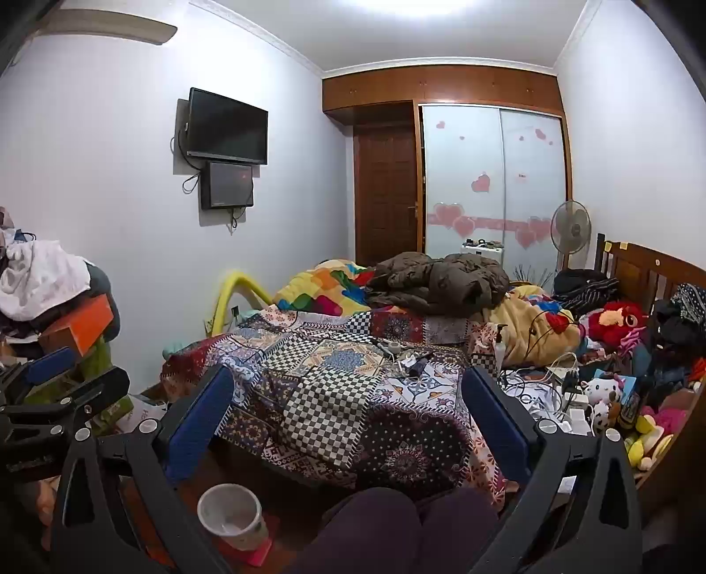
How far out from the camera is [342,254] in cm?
336.4

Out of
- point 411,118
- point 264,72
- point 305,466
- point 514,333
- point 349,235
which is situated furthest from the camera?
point 349,235

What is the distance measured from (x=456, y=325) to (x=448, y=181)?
1894 millimetres

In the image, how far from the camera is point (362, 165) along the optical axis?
3145 mm

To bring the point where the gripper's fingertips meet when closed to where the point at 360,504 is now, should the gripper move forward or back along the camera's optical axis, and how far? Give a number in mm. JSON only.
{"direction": "forward", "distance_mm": 200}

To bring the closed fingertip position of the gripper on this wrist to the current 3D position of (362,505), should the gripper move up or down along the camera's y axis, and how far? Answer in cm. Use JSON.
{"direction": "down", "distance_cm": 29.4}

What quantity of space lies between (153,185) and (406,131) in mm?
2792

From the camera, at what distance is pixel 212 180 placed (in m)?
1.343

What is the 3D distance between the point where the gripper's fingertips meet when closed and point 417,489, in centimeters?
54.3

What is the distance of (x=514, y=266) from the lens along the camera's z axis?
2.241m

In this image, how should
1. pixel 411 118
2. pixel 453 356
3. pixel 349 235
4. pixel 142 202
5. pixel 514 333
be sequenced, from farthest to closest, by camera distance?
pixel 349 235
pixel 411 118
pixel 142 202
pixel 514 333
pixel 453 356

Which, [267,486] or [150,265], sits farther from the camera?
[150,265]

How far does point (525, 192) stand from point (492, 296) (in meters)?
1.838

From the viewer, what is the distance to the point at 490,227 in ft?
7.346

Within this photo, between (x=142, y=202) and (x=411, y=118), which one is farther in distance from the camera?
(x=411, y=118)

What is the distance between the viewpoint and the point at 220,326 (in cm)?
153.4

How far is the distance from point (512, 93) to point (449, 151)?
97.8cm

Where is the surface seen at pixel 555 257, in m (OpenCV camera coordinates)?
(2.036, -0.337, 2.039)

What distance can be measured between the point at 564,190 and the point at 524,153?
0.520 meters

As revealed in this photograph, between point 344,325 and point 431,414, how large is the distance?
23.07 inches

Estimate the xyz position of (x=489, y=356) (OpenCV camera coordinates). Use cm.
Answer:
(45.7, 20.4, 75.6)

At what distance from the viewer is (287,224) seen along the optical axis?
88.21 inches

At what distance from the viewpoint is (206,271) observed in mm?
1508

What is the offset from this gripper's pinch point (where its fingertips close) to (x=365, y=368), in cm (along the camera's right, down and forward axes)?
(5.5, 17.6, 60.4)

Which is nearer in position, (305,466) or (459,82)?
(305,466)

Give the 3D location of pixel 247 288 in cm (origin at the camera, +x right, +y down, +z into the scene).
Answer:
(-69.7, -2.2, 186.9)

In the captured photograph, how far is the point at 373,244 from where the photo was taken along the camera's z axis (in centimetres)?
339.9
